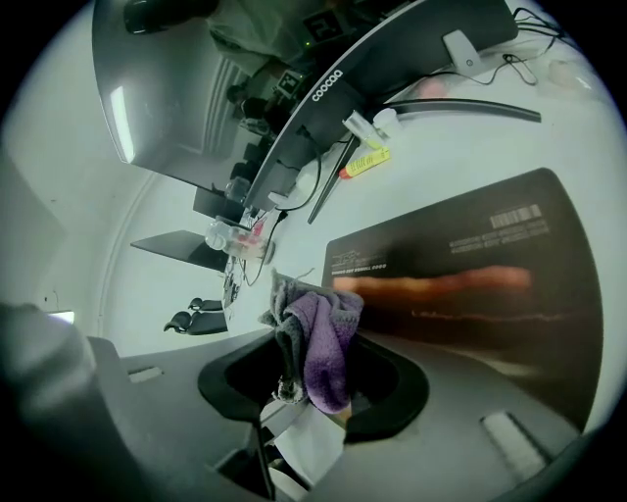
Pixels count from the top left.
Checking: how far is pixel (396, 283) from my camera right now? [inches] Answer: The camera is 4.3 inches from pixel (396, 283).
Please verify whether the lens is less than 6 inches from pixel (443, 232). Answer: yes
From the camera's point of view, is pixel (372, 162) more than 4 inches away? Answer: yes
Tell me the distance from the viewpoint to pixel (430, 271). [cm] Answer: The depth is 9.0 centimeters.
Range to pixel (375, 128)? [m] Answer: Roughly 0.155 meters.
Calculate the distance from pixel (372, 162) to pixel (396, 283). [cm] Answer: Around 15.8 centimeters, point to point.
